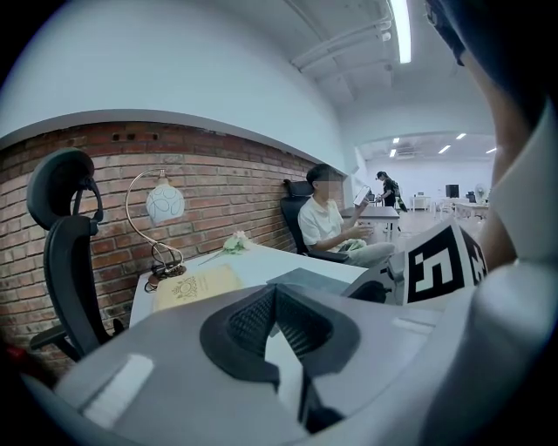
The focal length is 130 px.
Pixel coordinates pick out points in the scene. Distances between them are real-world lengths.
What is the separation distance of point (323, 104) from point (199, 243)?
8.817 feet

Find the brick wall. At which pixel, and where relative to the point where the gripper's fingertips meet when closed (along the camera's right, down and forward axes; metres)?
[227,188], offset (-0.289, -0.241, 0.634)

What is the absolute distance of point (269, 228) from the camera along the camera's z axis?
1.008 m

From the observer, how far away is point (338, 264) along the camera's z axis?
0.421 metres

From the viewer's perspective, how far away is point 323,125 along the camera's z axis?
1.598 metres

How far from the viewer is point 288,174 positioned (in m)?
1.185

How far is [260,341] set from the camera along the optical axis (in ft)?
0.255

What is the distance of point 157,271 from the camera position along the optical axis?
375 millimetres

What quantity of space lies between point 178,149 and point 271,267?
0.713m

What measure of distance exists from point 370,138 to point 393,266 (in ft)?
10.608

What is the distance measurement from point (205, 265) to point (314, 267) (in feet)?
1.448

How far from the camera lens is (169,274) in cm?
37.1

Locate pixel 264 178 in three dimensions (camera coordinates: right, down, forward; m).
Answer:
(-0.074, -0.318, 0.964)

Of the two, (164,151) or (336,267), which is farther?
(164,151)

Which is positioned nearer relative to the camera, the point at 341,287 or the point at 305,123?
the point at 341,287

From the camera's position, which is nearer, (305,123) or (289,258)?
(289,258)

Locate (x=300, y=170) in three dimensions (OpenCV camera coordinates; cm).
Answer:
(27.8, -53.6, 134.5)

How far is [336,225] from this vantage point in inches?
38.50
